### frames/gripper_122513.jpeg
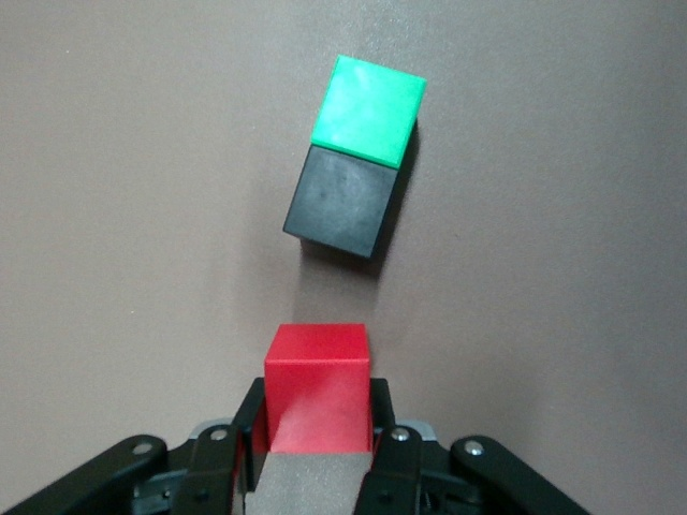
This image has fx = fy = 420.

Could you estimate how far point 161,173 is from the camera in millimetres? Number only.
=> 204
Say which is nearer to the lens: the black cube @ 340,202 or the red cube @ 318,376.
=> red cube
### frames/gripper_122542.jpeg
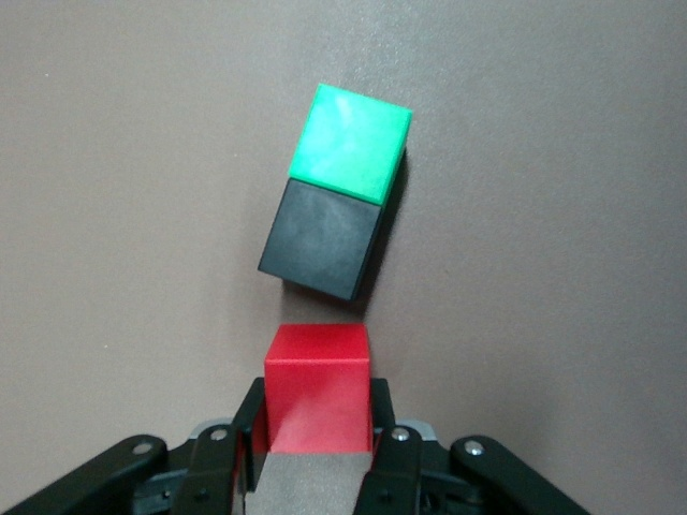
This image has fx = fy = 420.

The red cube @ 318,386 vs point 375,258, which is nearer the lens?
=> red cube @ 318,386
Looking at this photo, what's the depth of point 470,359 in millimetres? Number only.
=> 175
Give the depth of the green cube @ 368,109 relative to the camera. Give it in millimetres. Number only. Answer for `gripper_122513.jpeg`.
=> 162
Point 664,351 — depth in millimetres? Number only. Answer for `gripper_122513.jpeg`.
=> 179
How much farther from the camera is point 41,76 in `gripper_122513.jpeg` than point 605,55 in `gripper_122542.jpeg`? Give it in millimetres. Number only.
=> 35
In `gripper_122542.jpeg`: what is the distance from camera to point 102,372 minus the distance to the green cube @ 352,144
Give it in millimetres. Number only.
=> 39
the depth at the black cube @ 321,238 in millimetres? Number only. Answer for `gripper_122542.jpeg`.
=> 153
